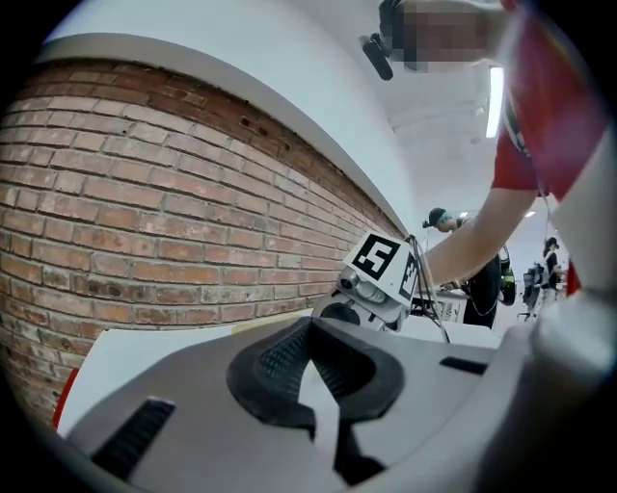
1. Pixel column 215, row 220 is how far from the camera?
375 millimeters.
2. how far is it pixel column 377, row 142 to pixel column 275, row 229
1167 millimeters.
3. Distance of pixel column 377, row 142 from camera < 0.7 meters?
No.
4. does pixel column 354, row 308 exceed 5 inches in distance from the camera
Yes.
